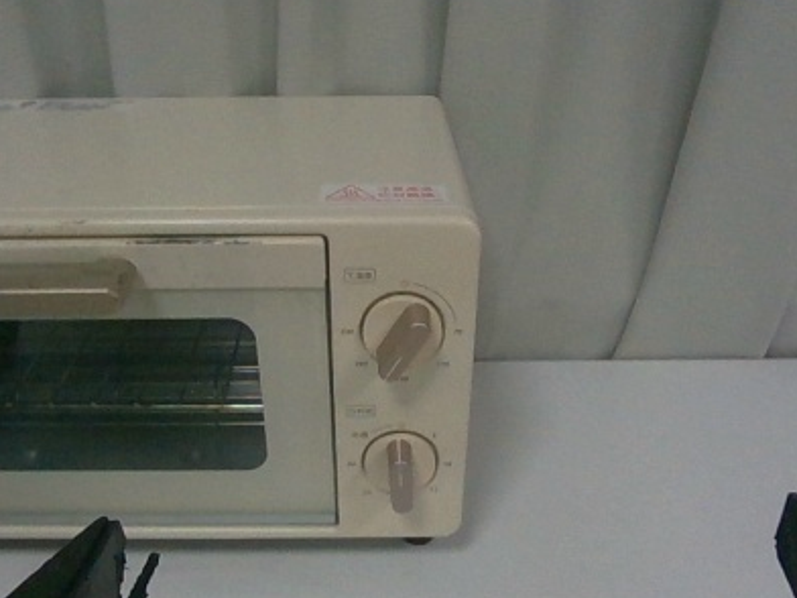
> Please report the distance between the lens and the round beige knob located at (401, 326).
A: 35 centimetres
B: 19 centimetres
A
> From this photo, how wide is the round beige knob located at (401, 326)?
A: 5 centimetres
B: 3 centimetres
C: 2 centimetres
B
